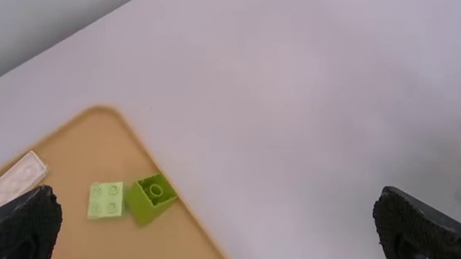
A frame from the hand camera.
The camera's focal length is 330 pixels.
How much more must the gripper move forward for its fingers to be level with the pale green block located at (106, 201)?
(a) 36.0 centimetres (b) 16.2 centimetres (c) 53.7 centimetres (d) 24.2 centimetres
Answer: b
Give me the fingertip distance to the darker green block located at (151, 197).
(a) 23.0 centimetres (b) 69.3 centimetres (c) 48.0 centimetres (d) 33.2 centimetres
Answer: a
State whether the pale green block located at (106, 201) appears left or right of the gripper.
(a) right (b) left
Answer: b
the depth at the white block located at (15, 179)?
(a) 60.1 centimetres (b) 33.7 centimetres
Answer: b
